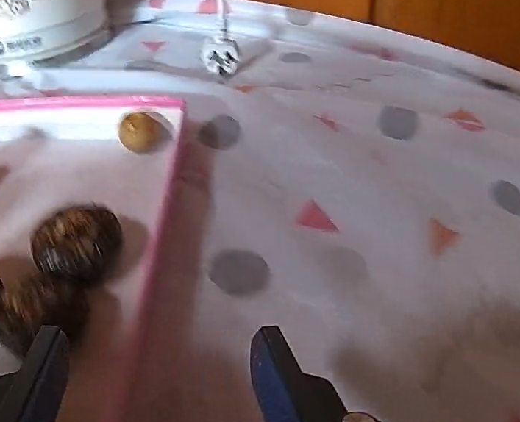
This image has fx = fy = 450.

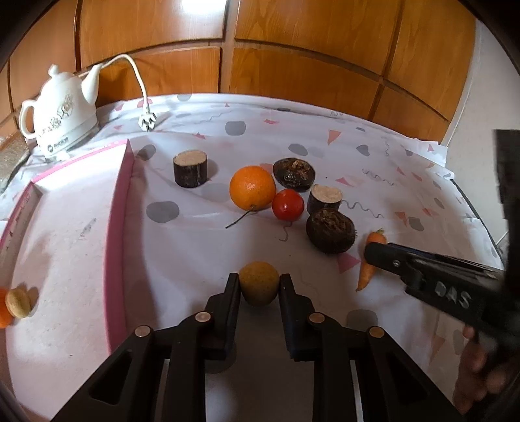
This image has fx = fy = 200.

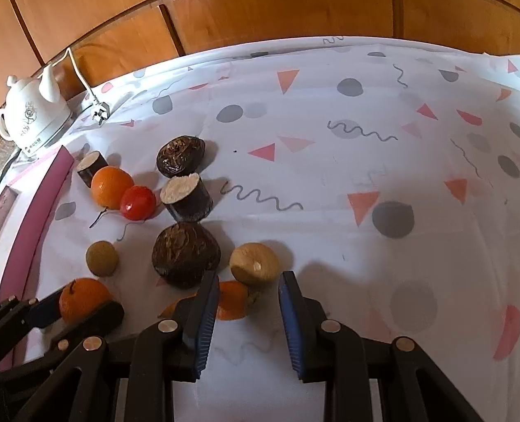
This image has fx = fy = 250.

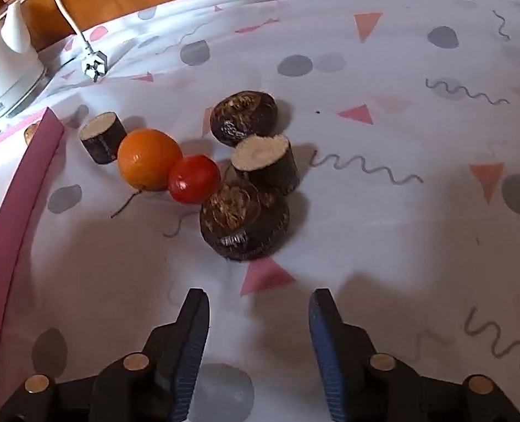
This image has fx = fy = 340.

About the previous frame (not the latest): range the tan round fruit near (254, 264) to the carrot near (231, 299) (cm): 2.2
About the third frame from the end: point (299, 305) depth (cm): 8.8
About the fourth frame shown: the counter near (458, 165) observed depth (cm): 17.1
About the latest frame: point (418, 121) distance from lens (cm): 20.0
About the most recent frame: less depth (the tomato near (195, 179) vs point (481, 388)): point (481, 388)
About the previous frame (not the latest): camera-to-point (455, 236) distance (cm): 13.2
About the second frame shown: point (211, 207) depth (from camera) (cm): 17.4
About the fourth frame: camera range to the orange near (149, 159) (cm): 18.9
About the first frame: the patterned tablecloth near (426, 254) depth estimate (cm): 24.9
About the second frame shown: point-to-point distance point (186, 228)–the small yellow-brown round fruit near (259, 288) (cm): 8.1
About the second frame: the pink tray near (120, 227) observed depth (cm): 13.3
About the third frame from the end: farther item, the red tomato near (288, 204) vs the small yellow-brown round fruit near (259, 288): red tomato
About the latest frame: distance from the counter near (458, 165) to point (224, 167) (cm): 14.3
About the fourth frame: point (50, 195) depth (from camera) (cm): 23.1
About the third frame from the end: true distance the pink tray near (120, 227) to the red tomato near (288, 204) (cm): 14.2
